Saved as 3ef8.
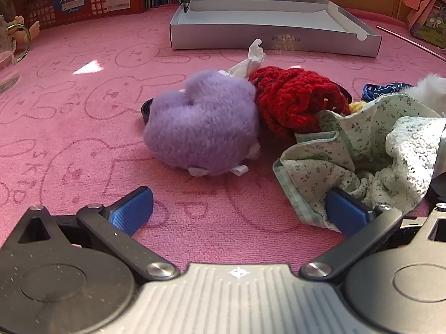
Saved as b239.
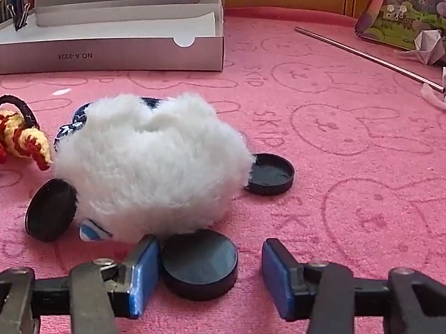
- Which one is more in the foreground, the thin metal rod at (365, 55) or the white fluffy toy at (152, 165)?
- That's the white fluffy toy.
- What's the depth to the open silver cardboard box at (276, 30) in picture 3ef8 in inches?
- Roughly 12.6 inches.
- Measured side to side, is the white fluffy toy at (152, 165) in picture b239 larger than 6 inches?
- no
